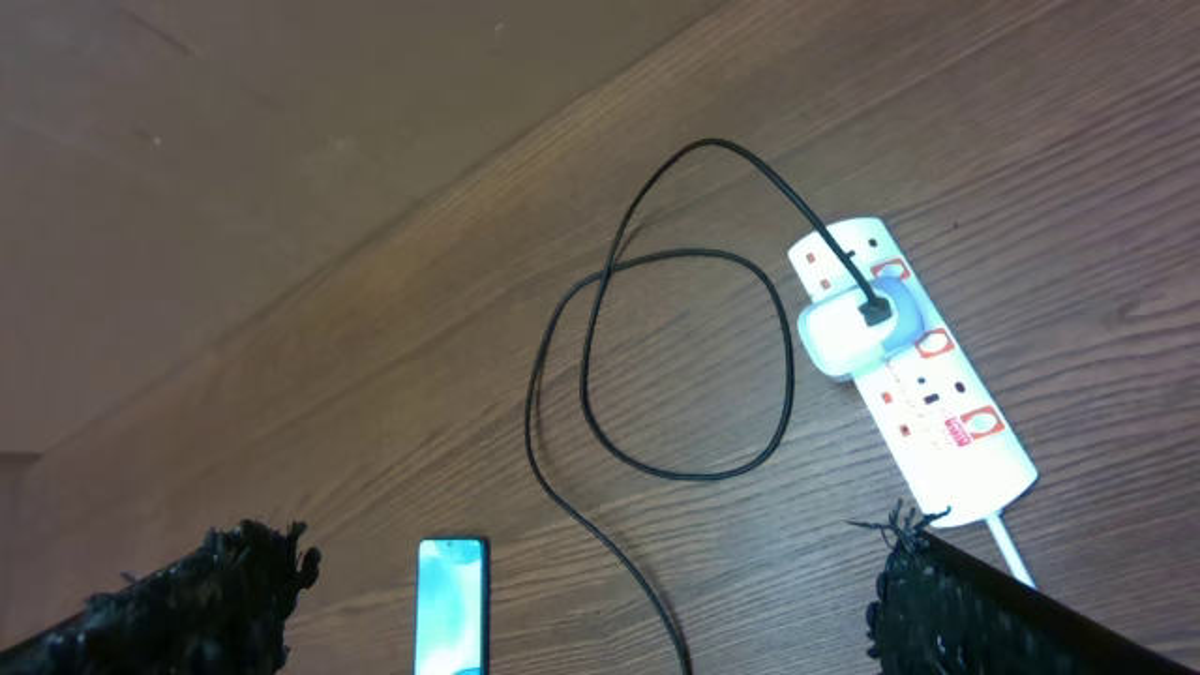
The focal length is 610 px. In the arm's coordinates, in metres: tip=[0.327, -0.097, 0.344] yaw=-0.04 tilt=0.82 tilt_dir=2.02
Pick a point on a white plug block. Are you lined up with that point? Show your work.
White plug block: at (951, 441)
Where the gripper would land if lowered vertically: (839, 519)
Gap right in the image ≈ 0.070 m
Gap up in the image ≈ 0.046 m
Image right, in the arm's axes = (cos(yaw), sin(yaw)) = (cos(-0.04), sin(-0.04)) = (0.999, -0.040)
Image up, in the arm's axes = (-sin(yaw), cos(yaw)) = (0.040, 0.999)
Move = gap right × image right + gap up × image up = 0.070 × (0.999, -0.040) + 0.046 × (0.040, 0.999) = (0.072, 0.043) m
New position = tip + move = (0.327, -0.097) + (0.072, 0.043) = (0.399, -0.054) m
Length of the move = √(0.072² + 0.043²) = 0.084 m
Lined up (within 0.02 m)? 0.084 ≥ 0.02, so no
